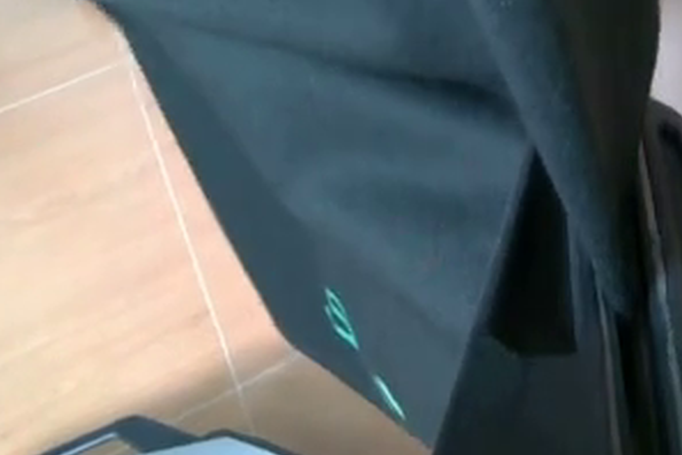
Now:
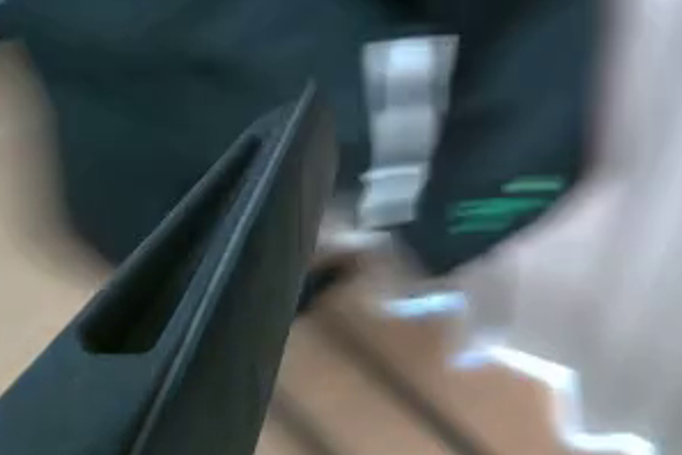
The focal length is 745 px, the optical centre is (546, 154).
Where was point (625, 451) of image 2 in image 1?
out of view
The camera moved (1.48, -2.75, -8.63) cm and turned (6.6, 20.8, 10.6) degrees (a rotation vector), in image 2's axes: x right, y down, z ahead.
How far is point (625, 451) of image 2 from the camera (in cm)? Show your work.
Same point in image 1: out of view, so can't triangulate
Depth by eye ≈ 127.2 cm
